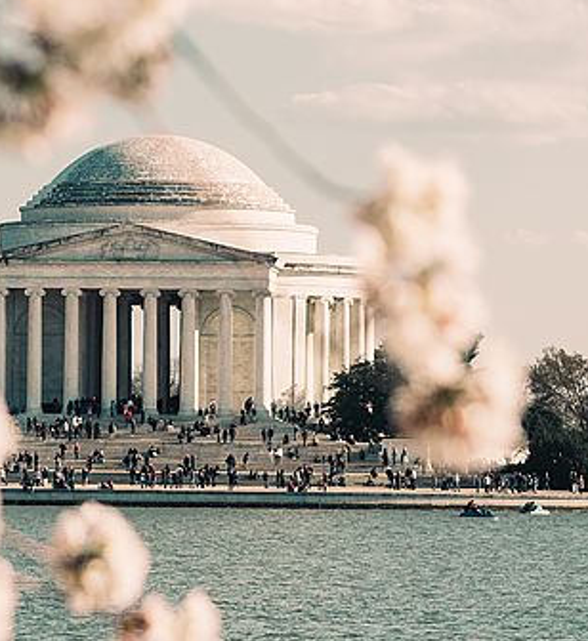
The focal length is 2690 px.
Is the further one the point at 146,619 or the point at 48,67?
the point at 146,619

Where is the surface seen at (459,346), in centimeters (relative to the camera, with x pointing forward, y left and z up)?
(479, -29, -5)

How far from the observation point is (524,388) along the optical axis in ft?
17.0

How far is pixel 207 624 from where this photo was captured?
21.8 ft

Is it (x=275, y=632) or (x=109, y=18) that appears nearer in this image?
(x=109, y=18)

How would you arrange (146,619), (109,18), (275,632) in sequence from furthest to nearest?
(275,632), (146,619), (109,18)

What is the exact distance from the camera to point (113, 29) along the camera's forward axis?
15.5 ft

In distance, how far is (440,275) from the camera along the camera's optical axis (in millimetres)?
4843

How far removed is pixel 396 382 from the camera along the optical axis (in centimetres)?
484

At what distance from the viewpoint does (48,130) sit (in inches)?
187

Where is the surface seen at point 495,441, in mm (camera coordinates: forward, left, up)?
(4850, -364, -219)

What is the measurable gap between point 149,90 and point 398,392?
0.69 metres

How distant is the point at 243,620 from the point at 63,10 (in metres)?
71.6

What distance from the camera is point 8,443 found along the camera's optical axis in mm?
4837

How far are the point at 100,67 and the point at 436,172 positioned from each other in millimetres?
632

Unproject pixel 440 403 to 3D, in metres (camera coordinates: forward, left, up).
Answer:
(4.95, -0.27, -0.15)

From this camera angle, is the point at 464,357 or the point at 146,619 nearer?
the point at 464,357

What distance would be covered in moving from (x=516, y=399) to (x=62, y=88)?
1.02 meters

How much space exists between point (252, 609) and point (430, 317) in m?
75.4

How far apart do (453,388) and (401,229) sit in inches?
13.4

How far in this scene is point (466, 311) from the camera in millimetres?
4798

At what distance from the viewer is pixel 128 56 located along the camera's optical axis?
15.7 ft

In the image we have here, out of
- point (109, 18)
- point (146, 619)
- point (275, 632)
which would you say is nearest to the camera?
point (109, 18)
